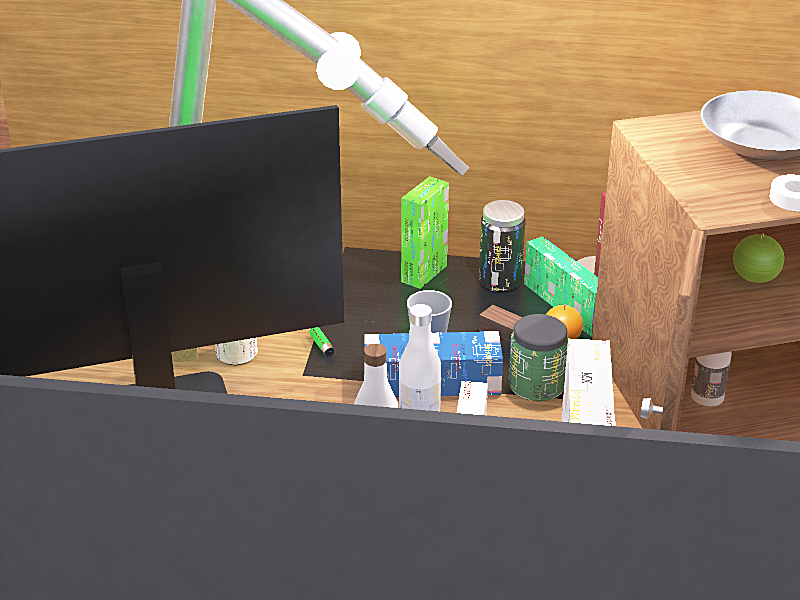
range to the bowl at (755, 123) = 2.1 meters
pixel (401, 373) vs the box at (561, 280) nearer = pixel (401, 373)
the bottle at (710, 378) observed depth = 2.1 meters
pixel (602, 451) vs pixel (559, 310) closest = pixel (602, 451)
measured depth of the battery at (322, 341) = 2.3 meters
